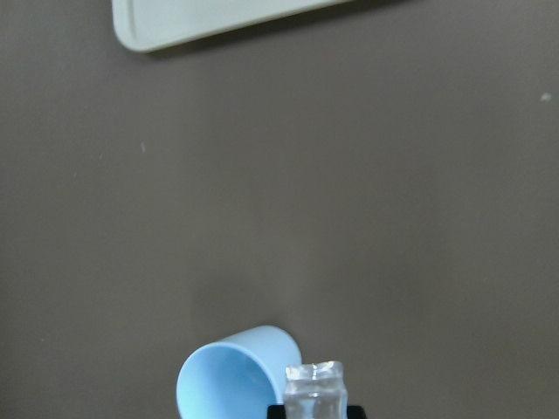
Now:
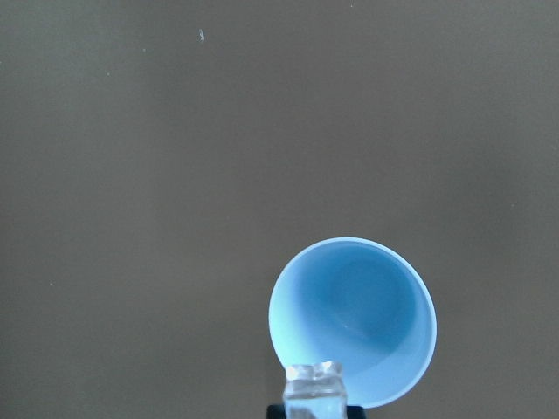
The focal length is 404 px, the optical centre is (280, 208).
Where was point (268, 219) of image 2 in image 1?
[197, 297]
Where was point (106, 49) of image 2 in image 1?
[72, 154]
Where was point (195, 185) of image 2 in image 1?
[143, 268]
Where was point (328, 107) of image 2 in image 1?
[238, 212]
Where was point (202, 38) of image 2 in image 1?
[144, 151]
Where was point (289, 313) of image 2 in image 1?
[195, 387]
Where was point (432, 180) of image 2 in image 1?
[312, 273]
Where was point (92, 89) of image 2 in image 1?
[63, 186]
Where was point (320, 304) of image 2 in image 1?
[231, 368]
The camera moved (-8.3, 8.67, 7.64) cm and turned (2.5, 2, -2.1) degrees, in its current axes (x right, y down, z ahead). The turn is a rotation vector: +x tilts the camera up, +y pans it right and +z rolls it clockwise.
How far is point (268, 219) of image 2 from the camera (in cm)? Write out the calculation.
Match in image 1: (197, 297)
Lens distortion: small
With the camera's turn undone = (197, 297) rotated by (-2.5, -2, 2.1) degrees = (178, 313)
Disparity in y = 313 - 219 = 94 px
Pixels from centre = 313 - 208 = 105 px
Depth = (focal length * move down - pixels from centre * move ahead) / disparity = (404 * 8.67 - 105 * 7.64) / 94 = (3502.68 - 802.2) / 94 = 2700.48 / 94 = 28.7 cm
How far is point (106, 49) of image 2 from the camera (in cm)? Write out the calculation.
Match in image 1: (72, 154)
Lens distortion: small
With the camera's turn undone = (72, 154) rotated by (-2.5, -2, 2.1) degrees = (57, 163)
Disparity in y = 163 - 49 = 114 px
Pixels from centre = 163 - 208 = -45 px
Depth = (focal length * move down - pixels from centre * move ahead) / disparity = (404 * 8.67 - (-45) * 7.64) / 114 = (3502.68 - (-343.8)) / 114 = 3846.48 / 114 = 33.7 cm
